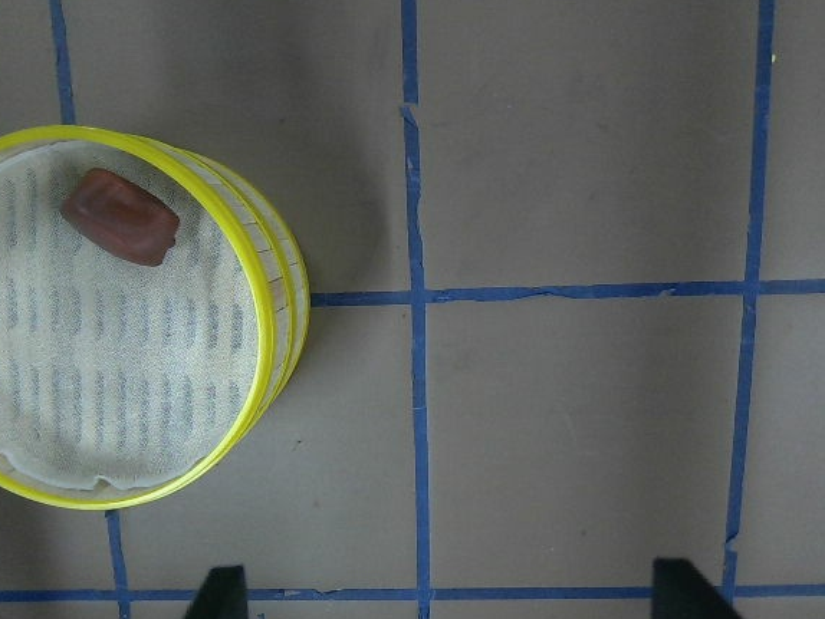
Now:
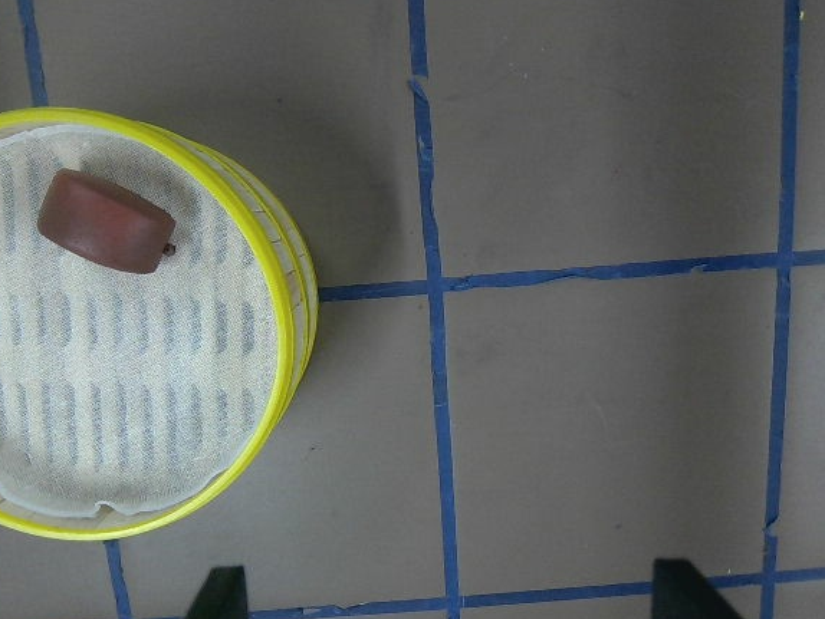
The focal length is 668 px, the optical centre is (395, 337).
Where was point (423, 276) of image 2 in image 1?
[407, 287]
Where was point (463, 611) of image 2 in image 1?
[433, 603]
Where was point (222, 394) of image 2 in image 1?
[211, 386]
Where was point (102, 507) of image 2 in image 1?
[100, 481]
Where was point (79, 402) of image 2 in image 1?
[85, 386]
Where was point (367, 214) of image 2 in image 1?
[357, 228]
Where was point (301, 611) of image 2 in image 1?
[282, 592]
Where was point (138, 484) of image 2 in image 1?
[133, 463]
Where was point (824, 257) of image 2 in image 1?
[789, 288]
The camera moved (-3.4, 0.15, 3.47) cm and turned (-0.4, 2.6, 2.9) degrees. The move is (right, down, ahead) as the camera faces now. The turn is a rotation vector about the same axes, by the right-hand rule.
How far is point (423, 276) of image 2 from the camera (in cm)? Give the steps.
Match in image 1: (407, 287)
Lens distortion: small
Corrected for the turn = (407, 287) rotated by (0.4, -2.6, -2.9) degrees = (374, 283)
Disparity in x = 374 - 423 = -49 px
Pixels from centre = 374 - 395 = -21 px
Depth = (focal length * move right - pixels from centre * move ahead) / disparity = (668 * (-3.4) - (-21) * 3.47) / (-49) = (-2271.2 - (-72.87)) / (-49) = -2198.33 / (-49) = 44.9 cm
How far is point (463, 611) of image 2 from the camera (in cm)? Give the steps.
Match in image 1: (433, 603)
Lens distortion: small
Corrected for the turn = (433, 603) rotated by (0.4, -2.6, -2.9) degrees = (416, 596)
Disparity in x = 416 - 463 = -47 px
Pixels from centre = 416 - 395 = 21 px
Depth = (focal length * move right - pixels from centre * move ahead) / disparity = (668 * (-3.4) - 21 * 3.47) / (-47) = (-2271.2 - 72.87) / (-47) = -2344.07 / (-47) = 49.9 cm
